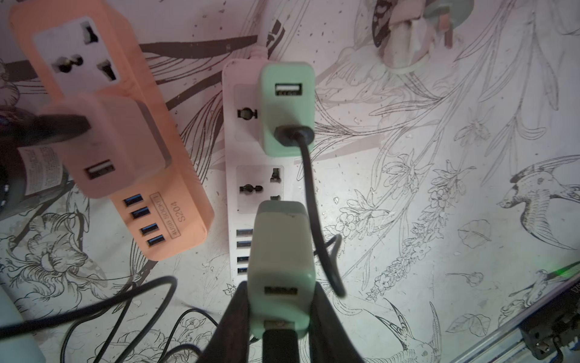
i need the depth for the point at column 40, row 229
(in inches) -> 6.4 inches
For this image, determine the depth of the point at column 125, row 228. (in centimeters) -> 17.1 centimeters
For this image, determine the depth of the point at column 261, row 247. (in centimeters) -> 8.0 centimeters
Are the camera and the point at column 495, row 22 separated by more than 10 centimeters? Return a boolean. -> true
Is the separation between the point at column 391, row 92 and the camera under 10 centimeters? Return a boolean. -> false
